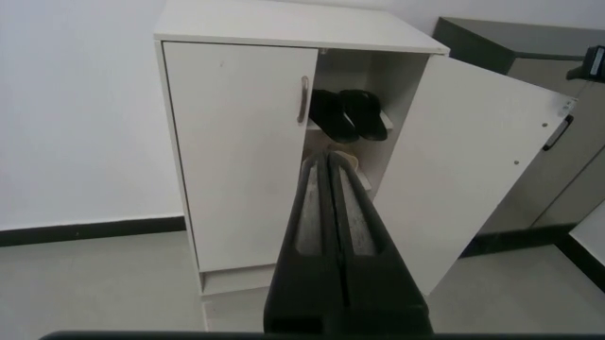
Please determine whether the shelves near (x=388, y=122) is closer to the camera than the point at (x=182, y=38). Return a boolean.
False

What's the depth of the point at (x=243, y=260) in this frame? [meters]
Looks like 0.778m.

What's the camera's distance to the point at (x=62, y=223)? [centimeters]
About 89.3cm from the camera.

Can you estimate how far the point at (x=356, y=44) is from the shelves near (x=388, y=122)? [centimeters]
roughly 24.9cm

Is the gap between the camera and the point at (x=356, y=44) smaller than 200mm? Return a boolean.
False

